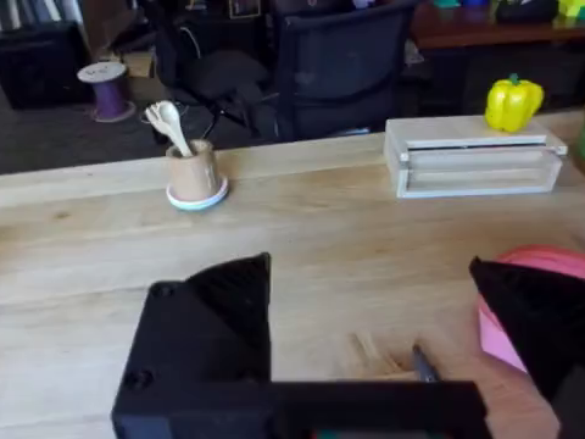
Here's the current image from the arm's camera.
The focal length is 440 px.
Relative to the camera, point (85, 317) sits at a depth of 16.2in.
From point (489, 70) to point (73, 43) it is 92.7in.
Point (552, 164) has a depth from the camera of 20.9in.
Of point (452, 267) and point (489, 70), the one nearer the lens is point (452, 267).
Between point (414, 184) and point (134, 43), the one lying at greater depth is point (134, 43).
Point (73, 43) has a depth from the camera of 101.8in.
